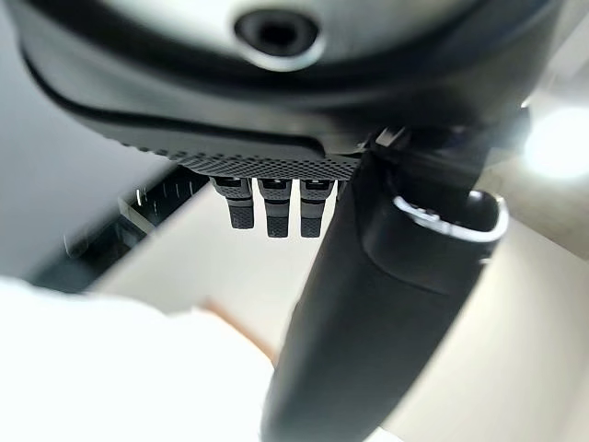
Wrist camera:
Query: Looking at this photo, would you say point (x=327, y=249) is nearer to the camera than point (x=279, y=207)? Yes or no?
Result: Yes
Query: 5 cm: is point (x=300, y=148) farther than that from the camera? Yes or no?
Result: Yes
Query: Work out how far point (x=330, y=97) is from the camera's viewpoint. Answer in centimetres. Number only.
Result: 4.8
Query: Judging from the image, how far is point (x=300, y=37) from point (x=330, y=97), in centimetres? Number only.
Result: 1.0
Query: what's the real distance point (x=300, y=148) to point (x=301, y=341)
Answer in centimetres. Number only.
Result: 5.6
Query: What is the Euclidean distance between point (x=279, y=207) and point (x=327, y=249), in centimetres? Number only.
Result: 10.1
